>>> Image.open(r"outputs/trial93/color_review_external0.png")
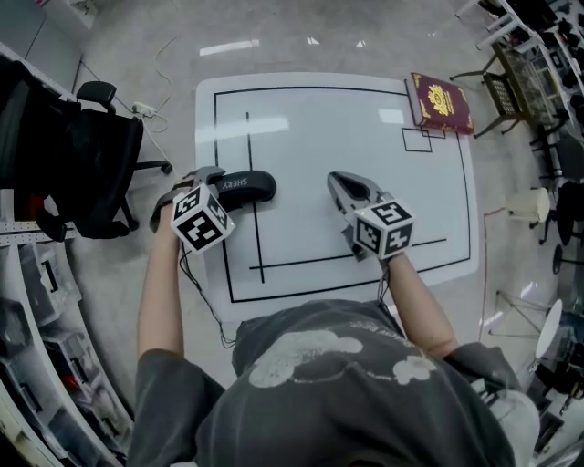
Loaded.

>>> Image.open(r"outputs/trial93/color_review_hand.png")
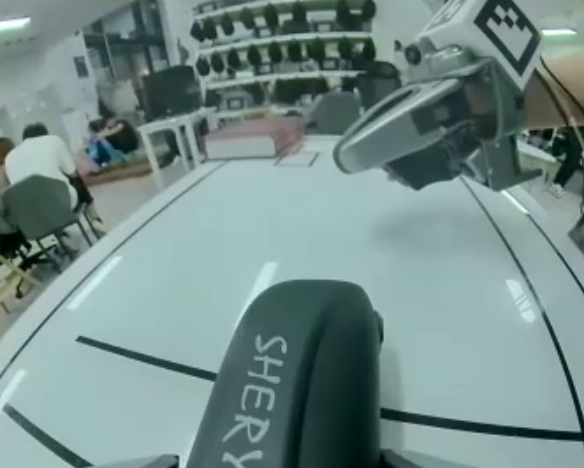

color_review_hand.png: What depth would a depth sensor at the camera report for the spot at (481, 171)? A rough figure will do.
8 inches.
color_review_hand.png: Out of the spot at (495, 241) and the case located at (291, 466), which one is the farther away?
The spot at (495, 241).
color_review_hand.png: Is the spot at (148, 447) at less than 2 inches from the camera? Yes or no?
No.
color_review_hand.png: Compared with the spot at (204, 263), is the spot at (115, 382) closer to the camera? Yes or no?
Yes.
